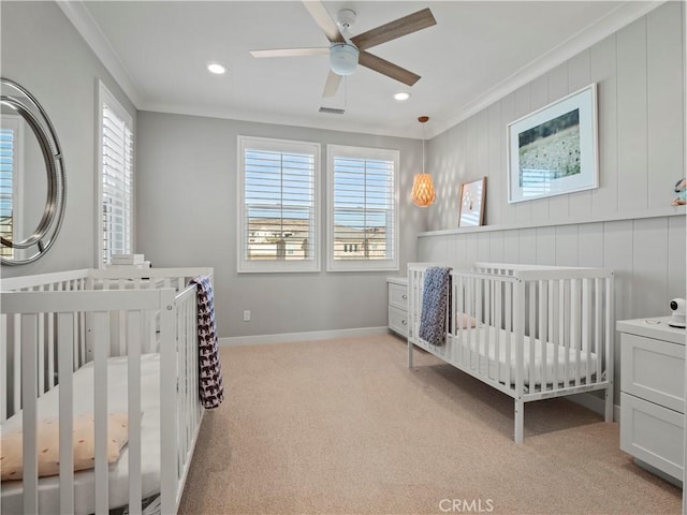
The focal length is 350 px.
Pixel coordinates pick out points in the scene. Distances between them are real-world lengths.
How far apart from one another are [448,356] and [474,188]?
176 cm

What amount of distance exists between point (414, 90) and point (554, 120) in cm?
121

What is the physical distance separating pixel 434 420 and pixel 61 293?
194 centimetres

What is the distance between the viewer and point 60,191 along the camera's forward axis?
1.91 metres

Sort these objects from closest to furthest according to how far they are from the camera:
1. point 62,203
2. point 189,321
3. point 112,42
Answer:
point 189,321 < point 62,203 < point 112,42

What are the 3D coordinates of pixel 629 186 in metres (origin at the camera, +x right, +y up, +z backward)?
(1.71, 0.43, -2.09)

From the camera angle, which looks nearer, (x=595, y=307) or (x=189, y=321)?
(x=189, y=321)

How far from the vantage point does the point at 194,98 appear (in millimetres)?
3328

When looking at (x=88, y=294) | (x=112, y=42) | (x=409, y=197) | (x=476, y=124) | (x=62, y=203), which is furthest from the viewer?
(x=409, y=197)

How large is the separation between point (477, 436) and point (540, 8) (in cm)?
250

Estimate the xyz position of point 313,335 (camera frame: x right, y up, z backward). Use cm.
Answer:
(-33, -88, -395)

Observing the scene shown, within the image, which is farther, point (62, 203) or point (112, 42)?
point (112, 42)

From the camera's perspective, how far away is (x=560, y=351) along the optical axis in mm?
2125

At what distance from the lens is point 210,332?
1.69 metres

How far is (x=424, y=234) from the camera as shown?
423 centimetres

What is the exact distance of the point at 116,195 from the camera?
287 cm

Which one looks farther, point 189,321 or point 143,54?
point 143,54

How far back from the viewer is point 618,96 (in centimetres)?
214

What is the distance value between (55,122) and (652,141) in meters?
3.32

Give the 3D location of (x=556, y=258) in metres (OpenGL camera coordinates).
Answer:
(1.55, 0.00, -2.54)

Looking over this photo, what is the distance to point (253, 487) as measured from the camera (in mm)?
1505

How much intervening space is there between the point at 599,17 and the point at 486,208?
156cm

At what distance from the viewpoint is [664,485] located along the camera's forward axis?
4.93ft
